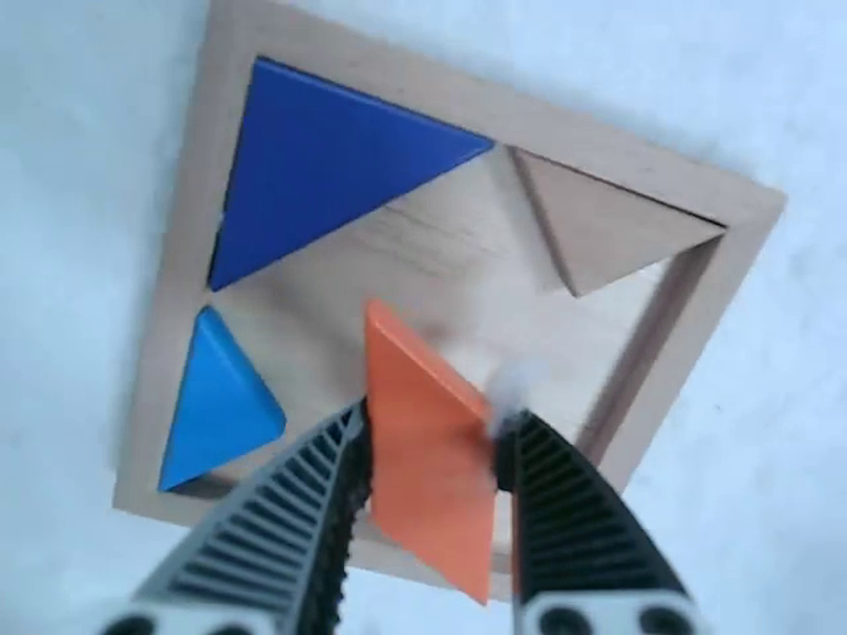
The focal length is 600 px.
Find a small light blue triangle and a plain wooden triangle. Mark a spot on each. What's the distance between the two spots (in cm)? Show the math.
Small light blue triangle: pixel (219, 404), depth ≈ 13.9 cm
Plain wooden triangle: pixel (596, 225), depth ≈ 12.9 cm
Difference across the image ≈ 9.4 cm
Depth difference = 13.9 - 12.9 = 1.0 cm
Total distance = √(difference across the image² + depth difference²) = √(9.4² + 1.0²) = 9.5 cm
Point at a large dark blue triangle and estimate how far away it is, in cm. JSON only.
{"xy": [332, 151], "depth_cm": 12.0}
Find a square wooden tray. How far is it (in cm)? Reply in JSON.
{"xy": [741, 253], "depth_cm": 13.3}
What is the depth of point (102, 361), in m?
0.143
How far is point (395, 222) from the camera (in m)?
0.132
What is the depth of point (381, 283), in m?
0.137
